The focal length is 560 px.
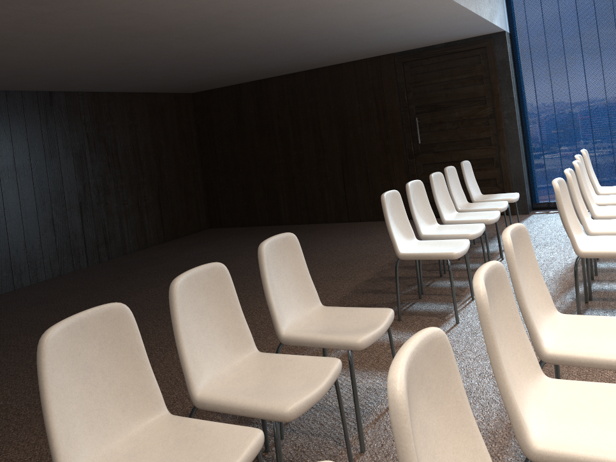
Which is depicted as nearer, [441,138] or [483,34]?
[483,34]

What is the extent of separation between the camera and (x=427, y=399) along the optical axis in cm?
132

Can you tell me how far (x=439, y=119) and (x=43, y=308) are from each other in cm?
547

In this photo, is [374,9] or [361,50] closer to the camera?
[374,9]

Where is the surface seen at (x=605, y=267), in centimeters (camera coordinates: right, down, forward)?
(246, 29, 472)

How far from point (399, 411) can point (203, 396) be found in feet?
4.11

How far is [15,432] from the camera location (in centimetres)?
323

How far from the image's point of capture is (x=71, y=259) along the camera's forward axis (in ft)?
25.4

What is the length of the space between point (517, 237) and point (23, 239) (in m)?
6.51

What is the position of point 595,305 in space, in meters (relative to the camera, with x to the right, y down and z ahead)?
(1.95, 0.49, 3.91)

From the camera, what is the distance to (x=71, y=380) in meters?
1.86

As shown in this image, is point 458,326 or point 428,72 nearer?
point 458,326

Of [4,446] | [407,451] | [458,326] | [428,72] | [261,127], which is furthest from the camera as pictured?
[261,127]

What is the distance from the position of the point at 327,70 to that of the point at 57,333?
727cm

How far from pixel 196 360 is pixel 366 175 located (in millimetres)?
6482

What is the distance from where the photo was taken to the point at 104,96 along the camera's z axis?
816 cm

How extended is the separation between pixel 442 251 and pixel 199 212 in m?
6.66

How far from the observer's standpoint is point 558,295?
166 inches

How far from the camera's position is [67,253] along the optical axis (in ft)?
25.2

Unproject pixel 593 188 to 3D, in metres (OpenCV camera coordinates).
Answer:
(2.74, -0.41, 5.36)

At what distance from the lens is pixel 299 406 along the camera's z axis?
2.04m

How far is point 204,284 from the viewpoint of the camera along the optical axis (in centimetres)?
241

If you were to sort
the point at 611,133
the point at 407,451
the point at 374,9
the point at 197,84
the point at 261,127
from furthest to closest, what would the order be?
the point at 261,127, the point at 197,84, the point at 611,133, the point at 374,9, the point at 407,451
